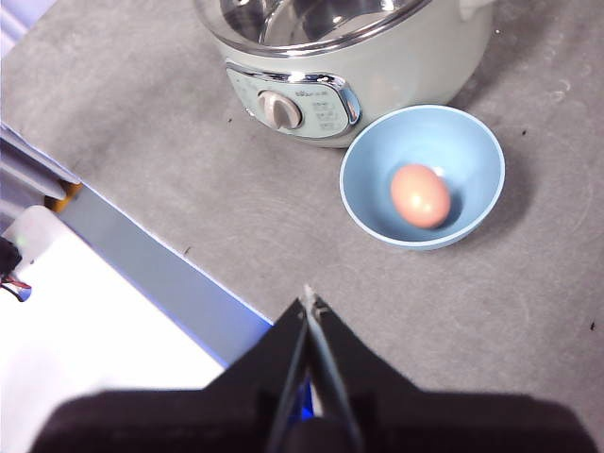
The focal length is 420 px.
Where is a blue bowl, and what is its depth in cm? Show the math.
Position in the image: (439, 137)
Edges: (367, 231), (477, 120)
Apparent size = sqrt((477 - 367)**2 + (231 - 120)**2) = 156 px
True size ~ 11.8 cm
Distance = focal length * true size / apparent size = 420 * 11.8 / 156 = 31.8 cm
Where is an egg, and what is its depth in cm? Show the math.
Position in the image: (420, 195)
Edges: (420, 165), (420, 227)
Apparent size = 227 - 165 = 62 px
True size ~ 5.0 cm
Distance = focal length * true size / apparent size = 420 * 5.0 / 62 = 33.9 cm
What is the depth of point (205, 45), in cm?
54.7
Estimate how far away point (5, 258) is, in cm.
48.4
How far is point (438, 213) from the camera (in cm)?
32.5
